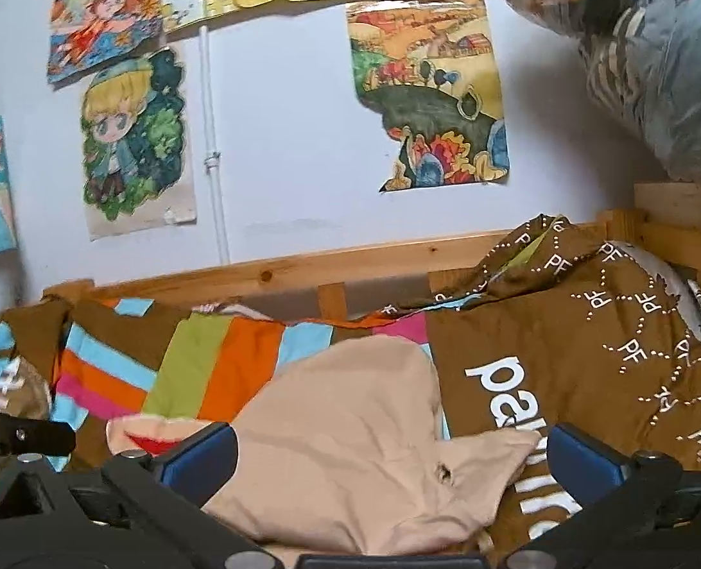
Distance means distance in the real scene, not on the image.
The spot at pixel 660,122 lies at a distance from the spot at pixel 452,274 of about 420 millimeters.
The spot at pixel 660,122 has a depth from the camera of 494 millimeters.
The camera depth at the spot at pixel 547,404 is 500 millimeters.
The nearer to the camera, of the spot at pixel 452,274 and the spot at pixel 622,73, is the spot at pixel 622,73.
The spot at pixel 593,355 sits 518 millimeters from the camera.
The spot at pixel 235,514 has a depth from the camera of 338 millimeters.
